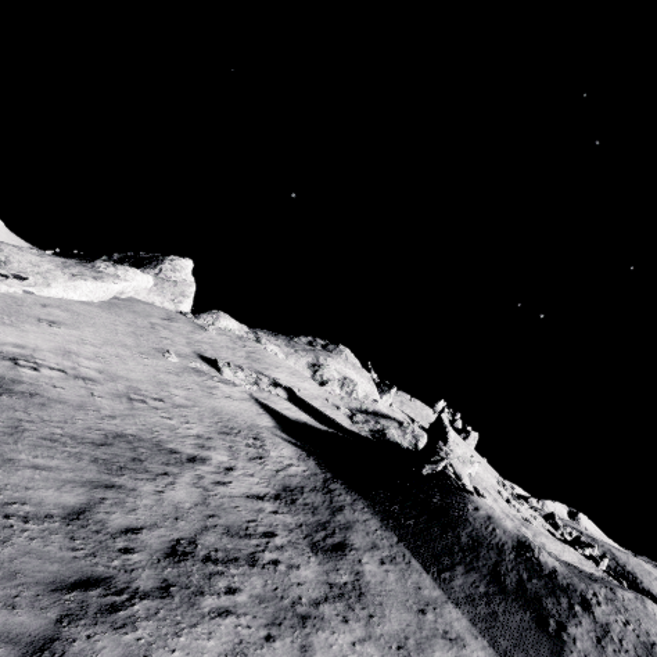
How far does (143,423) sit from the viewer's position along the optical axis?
16713 millimetres

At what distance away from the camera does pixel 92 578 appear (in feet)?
24.9

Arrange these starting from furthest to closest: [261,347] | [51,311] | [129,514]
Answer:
[261,347] → [51,311] → [129,514]

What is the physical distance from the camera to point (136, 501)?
11.2 metres

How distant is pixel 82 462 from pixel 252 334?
3266cm

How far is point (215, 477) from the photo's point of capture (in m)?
15.1

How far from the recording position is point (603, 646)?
12352 millimetres

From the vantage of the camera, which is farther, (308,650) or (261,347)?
(261,347)

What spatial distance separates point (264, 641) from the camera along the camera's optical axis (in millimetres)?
7802

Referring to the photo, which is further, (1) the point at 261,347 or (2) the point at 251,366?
(1) the point at 261,347

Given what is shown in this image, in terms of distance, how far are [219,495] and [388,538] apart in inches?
246

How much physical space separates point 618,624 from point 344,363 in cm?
3588

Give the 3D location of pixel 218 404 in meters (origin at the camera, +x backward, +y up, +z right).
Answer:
(-23.43, -4.08, -5.73)

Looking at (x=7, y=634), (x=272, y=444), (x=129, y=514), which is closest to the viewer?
(x=7, y=634)

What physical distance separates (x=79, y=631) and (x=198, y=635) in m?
1.84

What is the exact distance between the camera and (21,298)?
2322cm

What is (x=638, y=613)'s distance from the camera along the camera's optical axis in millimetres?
15185

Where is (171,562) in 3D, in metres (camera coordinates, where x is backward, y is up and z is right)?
(-9.18, -4.88, -3.24)

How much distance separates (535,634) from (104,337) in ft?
74.1

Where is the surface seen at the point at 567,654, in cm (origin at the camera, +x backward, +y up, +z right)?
(-1145, -888, 648)

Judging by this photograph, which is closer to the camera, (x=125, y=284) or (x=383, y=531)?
(x=383, y=531)

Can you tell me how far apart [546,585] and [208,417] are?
15.2 meters

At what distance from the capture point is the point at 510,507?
4446 centimetres
